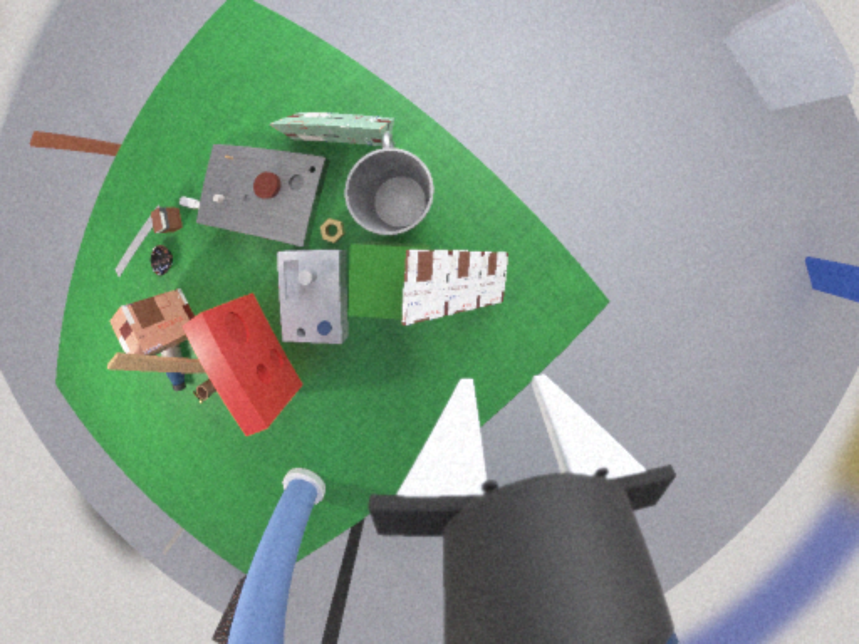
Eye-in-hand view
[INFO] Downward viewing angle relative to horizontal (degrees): 75 degrees
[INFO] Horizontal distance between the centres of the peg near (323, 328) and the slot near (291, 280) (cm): 8.7 cm
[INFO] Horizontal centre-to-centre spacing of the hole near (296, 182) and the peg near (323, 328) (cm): 22.4 cm
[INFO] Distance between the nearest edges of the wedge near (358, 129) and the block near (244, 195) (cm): 2.5 cm
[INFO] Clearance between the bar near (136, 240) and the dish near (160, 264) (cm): 5.1 cm
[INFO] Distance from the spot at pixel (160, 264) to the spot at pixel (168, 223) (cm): 10.3 cm
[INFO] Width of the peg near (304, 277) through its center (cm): 2.1 cm
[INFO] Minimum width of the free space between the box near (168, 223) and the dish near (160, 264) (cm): 2.7 cm
